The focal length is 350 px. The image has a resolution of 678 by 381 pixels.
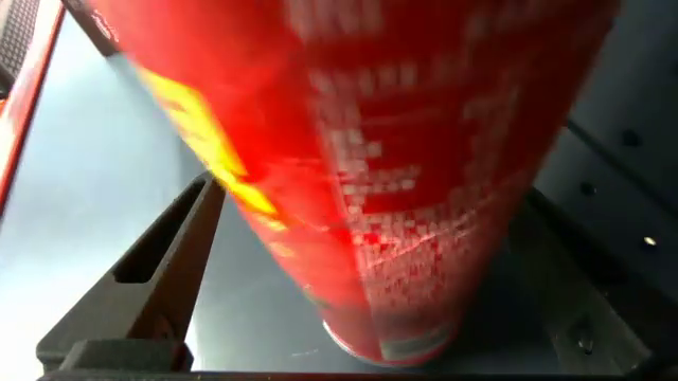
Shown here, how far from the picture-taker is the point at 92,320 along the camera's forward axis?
6.7 cm

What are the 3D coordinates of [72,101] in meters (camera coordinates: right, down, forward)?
(-0.224, -0.075, 0.287)

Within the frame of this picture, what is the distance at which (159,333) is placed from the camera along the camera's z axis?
0.07 metres

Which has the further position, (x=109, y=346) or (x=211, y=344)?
(x=211, y=344)

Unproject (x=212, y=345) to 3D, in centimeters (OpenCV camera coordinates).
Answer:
(-5.9, 7.1, 15.8)

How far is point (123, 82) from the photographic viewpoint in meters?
0.29

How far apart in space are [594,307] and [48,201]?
290mm

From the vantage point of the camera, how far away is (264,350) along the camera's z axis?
0.15m

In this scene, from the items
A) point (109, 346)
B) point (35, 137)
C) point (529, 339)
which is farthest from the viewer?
point (35, 137)

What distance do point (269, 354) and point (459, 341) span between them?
0.271ft

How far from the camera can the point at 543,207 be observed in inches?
3.79

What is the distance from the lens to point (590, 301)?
75 mm

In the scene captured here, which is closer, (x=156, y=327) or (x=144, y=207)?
(x=156, y=327)

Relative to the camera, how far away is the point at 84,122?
26.9cm

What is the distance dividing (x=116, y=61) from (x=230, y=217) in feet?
0.73

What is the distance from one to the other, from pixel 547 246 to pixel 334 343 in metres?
0.10

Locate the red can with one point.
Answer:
(382, 138)

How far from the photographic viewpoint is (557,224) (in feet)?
0.30
